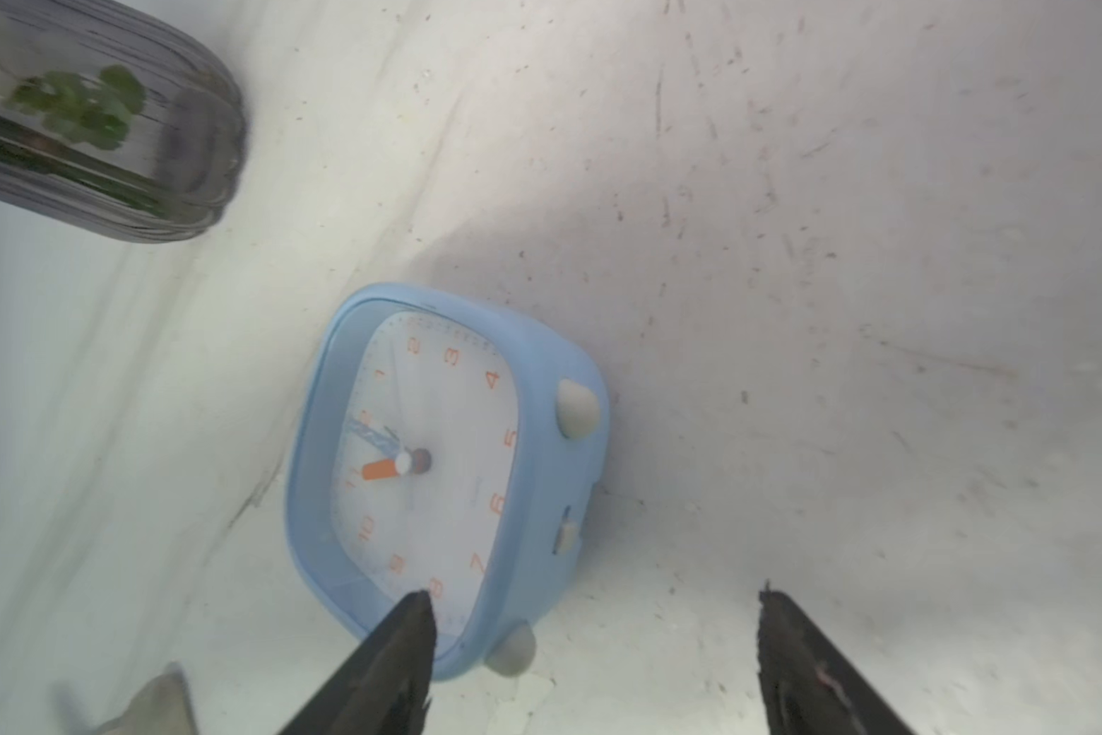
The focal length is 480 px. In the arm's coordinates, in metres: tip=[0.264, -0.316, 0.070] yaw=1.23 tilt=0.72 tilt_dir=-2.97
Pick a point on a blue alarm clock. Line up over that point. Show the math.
Blue alarm clock: pixel (448, 456)
Going straight down, the gripper lands at: (667, 558)
Error right in the picture ≈ -0.051 m
Error up in the picture ≈ 0.028 m
Picture right, in the arm's axes = (cos(yaw), sin(yaw)) = (cos(1.23), sin(1.23)) = (0.334, 0.942)
Picture up, in the arm's axes = (-sin(yaw), cos(yaw)) = (-0.942, 0.334)
Move = error right · picture right + error up · picture up = -0.051 · (0.334, 0.942) + 0.028 · (-0.942, 0.334) = (-0.043, -0.039) m
Target = tip + move = (0.264, -0.316) + (-0.043, -0.039) = (0.221, -0.355) m
Length of the move = √((-0.043)² + (-0.039)²) = 0.058 m
Already lined up (within 0.02 m)? 0.058 ≥ 0.02, so no
